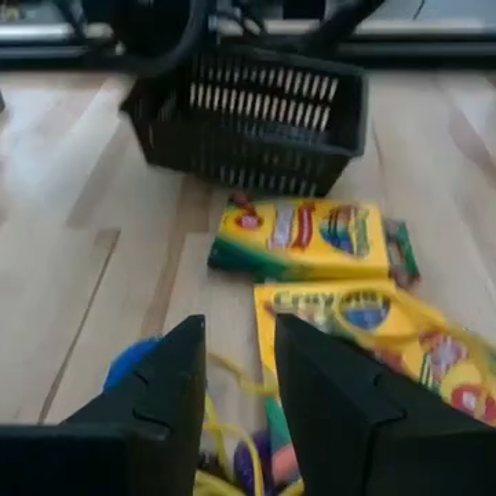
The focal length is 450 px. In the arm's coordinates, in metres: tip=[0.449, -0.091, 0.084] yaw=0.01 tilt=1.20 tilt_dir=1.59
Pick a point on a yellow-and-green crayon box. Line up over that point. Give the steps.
Yellow-and-green crayon box: at (288, 240)
Where the gripper would land: (238, 467)
Gap right in the image ≈ 0.035 m
Gap up in the image ≈ 0.127 m
Image right, in the arm's axes = (cos(yaw), sin(yaw)) = (cos(0.01), sin(0.01)) = (1.000, 0.010)
Image up, in the arm's axes = (-sin(yaw), cos(yaw)) = (-0.010, 1.000)
Move = gap right × image right + gap up × image up = 0.035 × (1.000, 0.010) + 0.127 × (-0.010, 1.000) = (0.034, 0.127) m
Target = tip + move = (0.449, -0.091) + (0.034, 0.127) = (0.483, 0.036) m
Distance to move = √(0.034² + 0.127²) = 0.131 m
Already lined up (within 0.02 m)? 0.131 ≥ 0.02, so no
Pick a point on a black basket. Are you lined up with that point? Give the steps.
Black basket: at (248, 119)
Where the gripper would land: (238, 467)
Gap right in the image ≈ 0.026 m
Gap up in the image ≈ 0.297 m
Image right, in the arm's axes = (cos(yaw), sin(yaw)) = (cos(0.01), sin(0.01)) = (1.000, 0.010)
Image up, in the arm's axes = (-sin(yaw), cos(yaw)) = (-0.010, 1.000)
Move = gap right × image right + gap up × image up = 0.026 × (1.000, 0.010) + 0.297 × (-0.010, 1.000) = (0.023, 0.297) m
Target = tip + move = (0.449, -0.091) + (0.023, 0.297) = (0.472, 0.206) m
Distance to move = √(0.023² + 0.297²) = 0.298 m
Lined up (within 0.02 m)? 0.298 ≥ 0.02, so no
